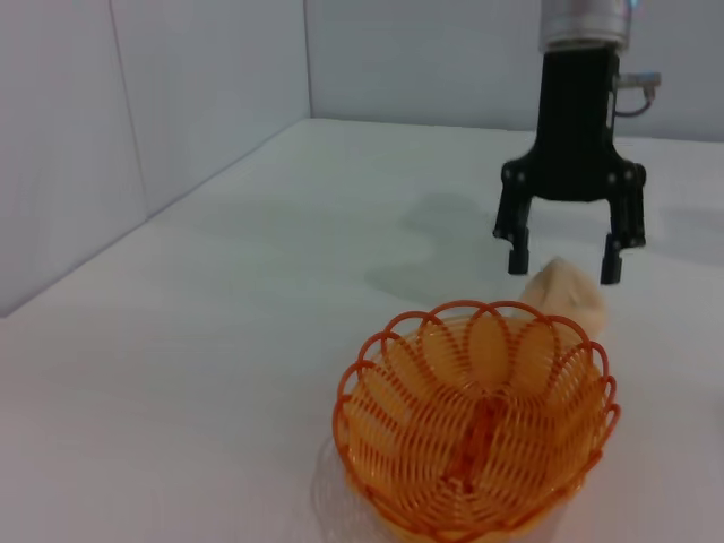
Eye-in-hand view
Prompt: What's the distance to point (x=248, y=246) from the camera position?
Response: 618 mm from the camera.

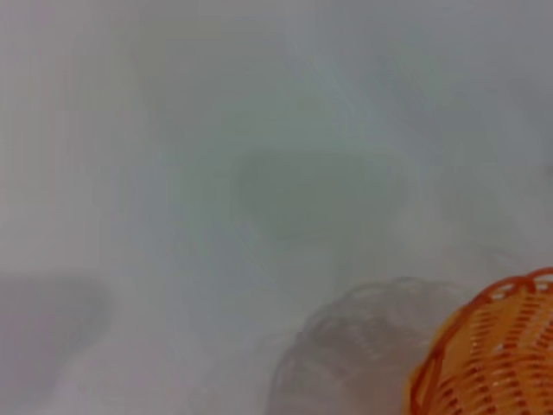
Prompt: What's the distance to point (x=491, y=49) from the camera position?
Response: 431 mm from the camera.

